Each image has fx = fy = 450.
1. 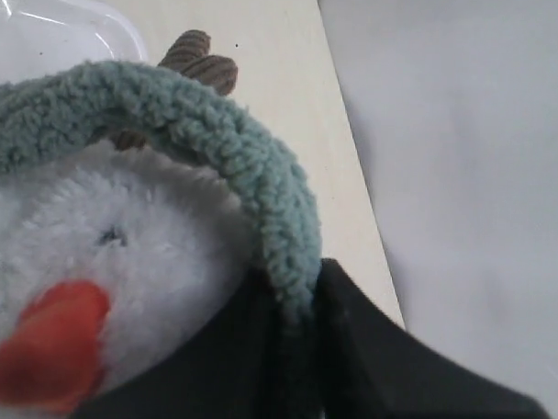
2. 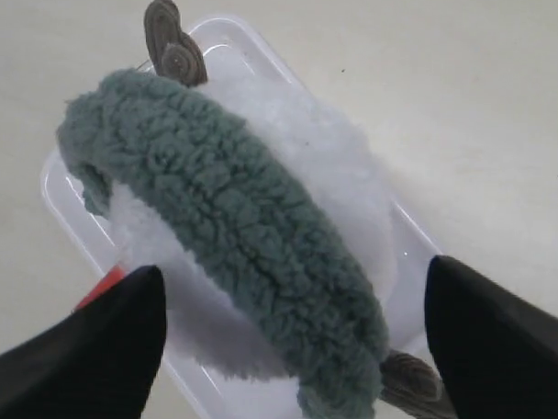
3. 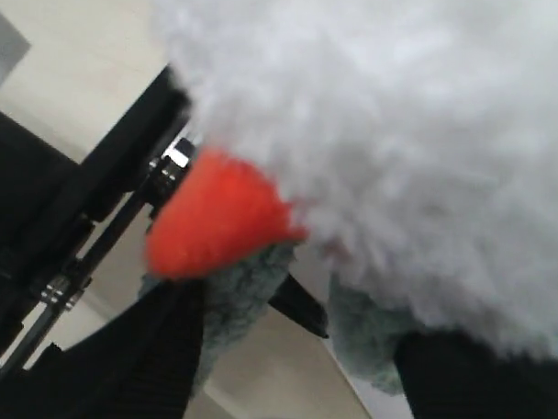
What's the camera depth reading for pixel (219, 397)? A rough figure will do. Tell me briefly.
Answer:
22 centimeters.
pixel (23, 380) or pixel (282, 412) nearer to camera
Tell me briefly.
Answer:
Should be pixel (23, 380).
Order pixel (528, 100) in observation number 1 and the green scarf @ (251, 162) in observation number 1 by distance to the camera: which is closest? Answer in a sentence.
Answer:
The green scarf @ (251, 162) in observation number 1 is in front.
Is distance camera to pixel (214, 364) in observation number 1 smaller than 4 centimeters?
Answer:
No
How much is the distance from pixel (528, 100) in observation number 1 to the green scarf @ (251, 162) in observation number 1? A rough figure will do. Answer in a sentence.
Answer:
They're about 33 centimeters apart.
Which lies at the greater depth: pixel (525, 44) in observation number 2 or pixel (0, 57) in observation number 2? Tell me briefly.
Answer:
Looks like pixel (0, 57) in observation number 2.
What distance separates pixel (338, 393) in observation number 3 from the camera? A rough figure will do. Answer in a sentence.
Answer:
It's 21 centimeters away.
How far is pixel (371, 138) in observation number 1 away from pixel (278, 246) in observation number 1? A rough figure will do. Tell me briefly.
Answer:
40 centimeters or so.
